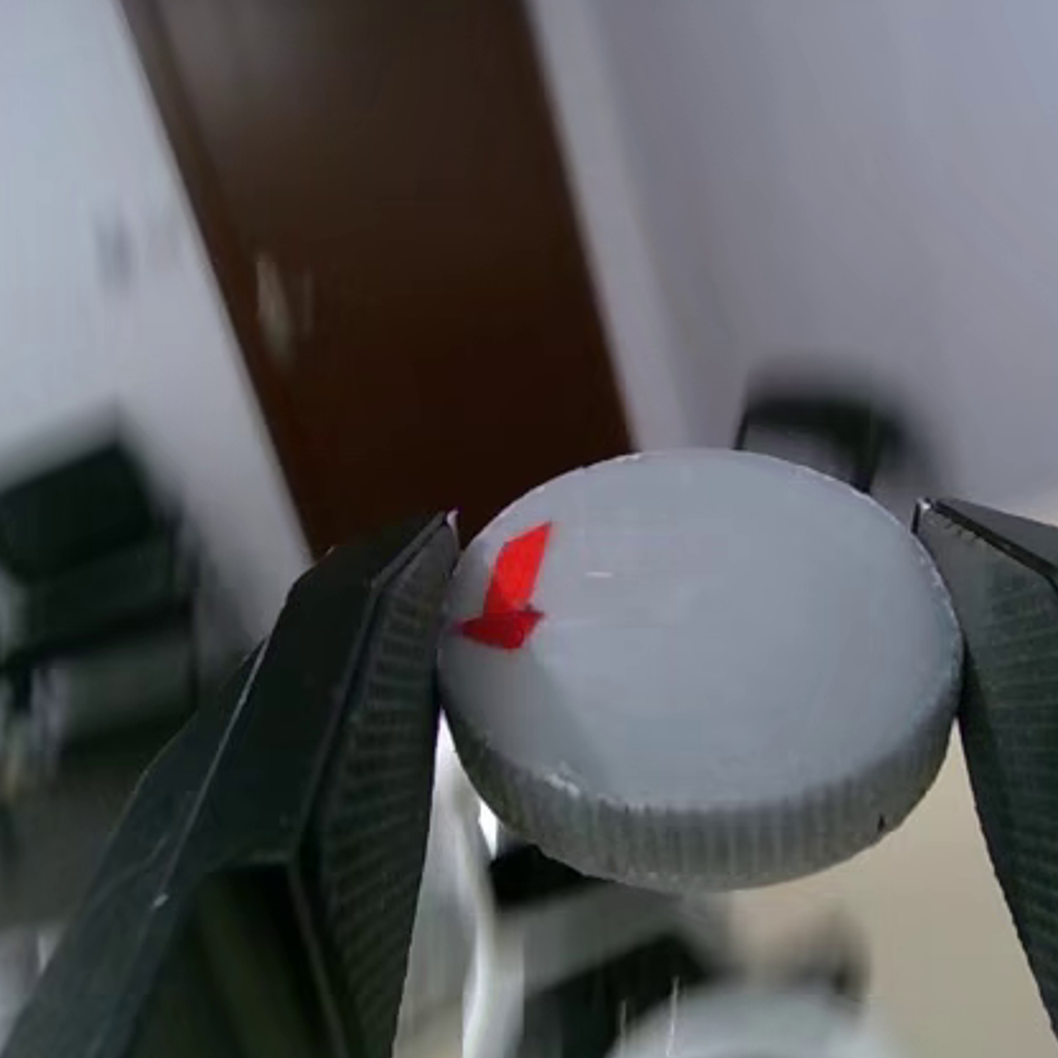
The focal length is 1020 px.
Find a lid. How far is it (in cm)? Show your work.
Position in the image: (698, 665)
Edge pixels: (441, 670), (957, 670)
Size in pixels = 957 − 441 = 516 px
Real size ≈ 4.5 cm
Depth = focal length × real size / size in pixels = 1020 × 4.5 / 516 = 8.9 cm
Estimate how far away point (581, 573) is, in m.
0.097
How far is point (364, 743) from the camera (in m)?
0.068
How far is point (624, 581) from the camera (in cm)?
9.5
